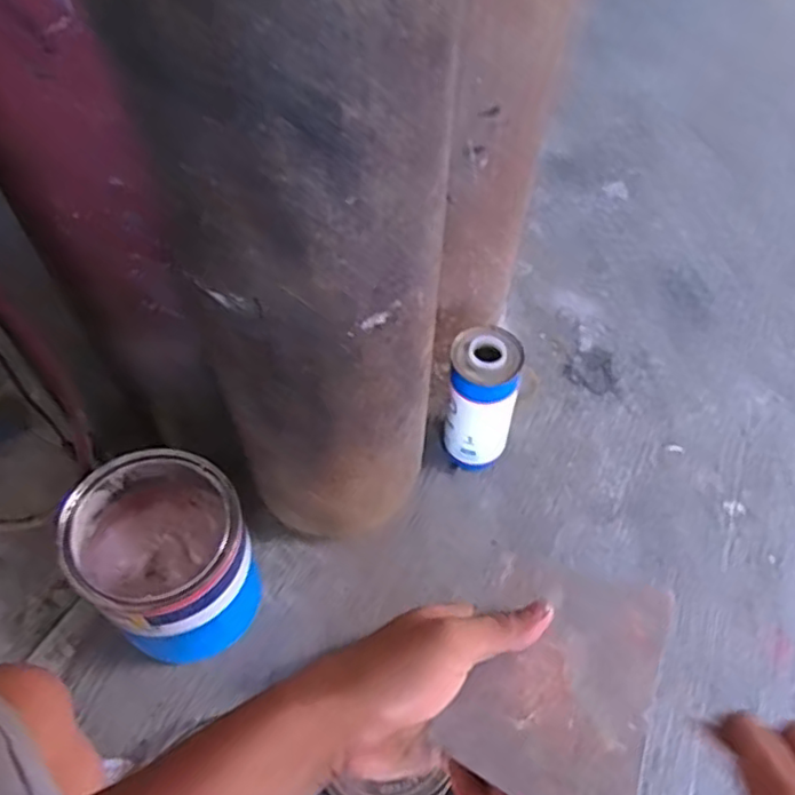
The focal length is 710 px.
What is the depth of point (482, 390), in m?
0.850
